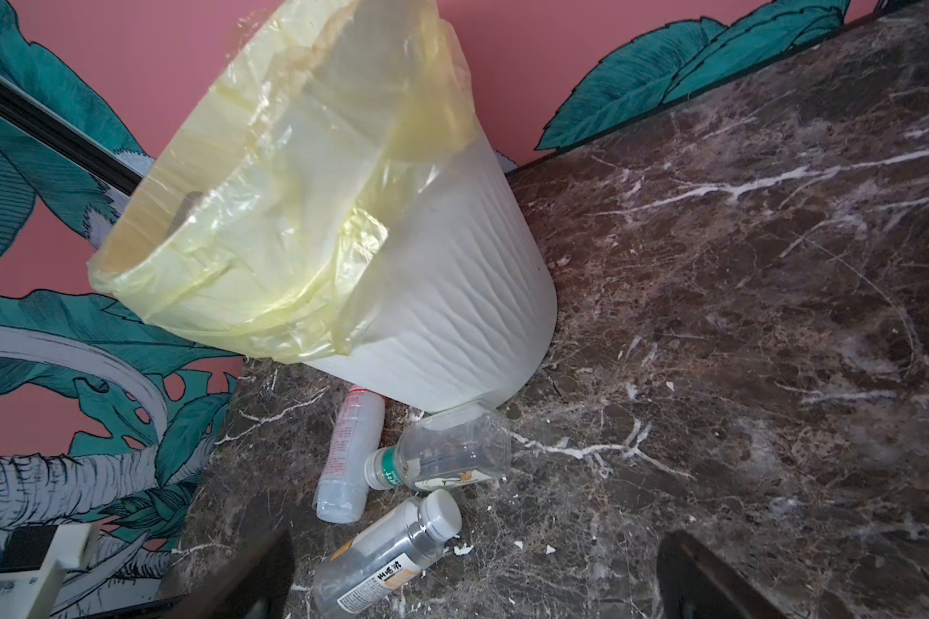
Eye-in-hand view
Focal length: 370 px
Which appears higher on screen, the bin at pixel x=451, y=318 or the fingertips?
the bin at pixel x=451, y=318
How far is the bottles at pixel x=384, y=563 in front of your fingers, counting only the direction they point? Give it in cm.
~14.5 cm
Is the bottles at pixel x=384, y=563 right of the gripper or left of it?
left
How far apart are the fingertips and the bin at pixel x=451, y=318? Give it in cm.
~18.6 cm
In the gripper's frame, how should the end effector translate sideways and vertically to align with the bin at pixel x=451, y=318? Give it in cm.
left: 1.7 cm, down: 2.1 cm
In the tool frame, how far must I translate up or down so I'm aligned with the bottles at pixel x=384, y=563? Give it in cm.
down: 22.3 cm
